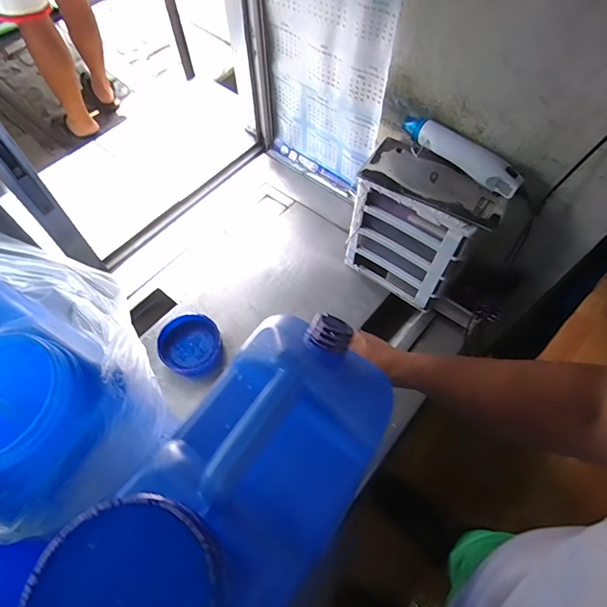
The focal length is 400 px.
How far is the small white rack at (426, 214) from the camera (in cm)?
77.8
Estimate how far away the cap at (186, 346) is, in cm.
79.9
